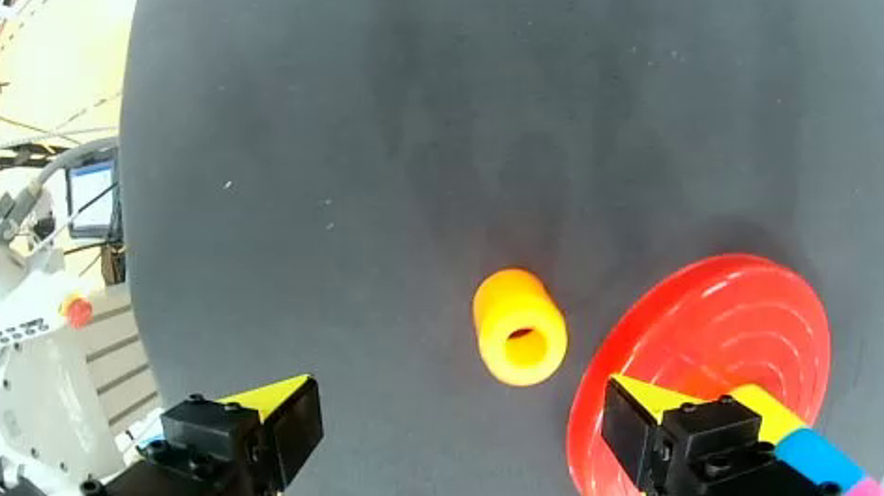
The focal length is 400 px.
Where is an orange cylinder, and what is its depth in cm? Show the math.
Position in the image: (517, 317)
Edges: (478, 335), (562, 318)
Size in the image = √((562 - 478)² + (335 - 318)²) = 86 px
Physical size ≈ 2.6 cm
Distance = focal length × physical size / size in the image = 400 × 2.6 / 86 = 12.1 cm
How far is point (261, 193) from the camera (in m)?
0.163
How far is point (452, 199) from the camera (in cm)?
16.3
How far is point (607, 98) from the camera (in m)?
0.159
